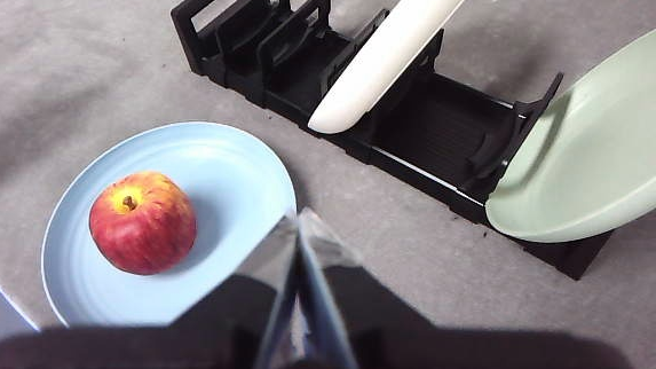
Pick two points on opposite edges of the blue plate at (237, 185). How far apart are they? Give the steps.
True span ≈ 19.9 cm
Edges: (54, 310), (255, 138)
Apparent span = √((255 − 54)² + (310 − 138)²) = 265 px
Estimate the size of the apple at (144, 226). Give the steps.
True span ≈ 7.2 cm
Edges: (120, 181), (167, 267)
Apparent span = √((167 − 120)² + (267 − 181)²) = 98 px
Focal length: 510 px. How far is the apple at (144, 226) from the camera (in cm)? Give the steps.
Distance = focal length × true span ÷ apparent span = 510 × 7.2 ÷ 98 = 37.5 cm
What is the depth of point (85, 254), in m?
0.413
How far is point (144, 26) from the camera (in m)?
0.601
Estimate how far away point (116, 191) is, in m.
0.376
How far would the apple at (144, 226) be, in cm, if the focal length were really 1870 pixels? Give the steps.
Distance = focal length × true span ÷ apparent span = 1870 × 7.2 ÷ 98 = 137.4 cm
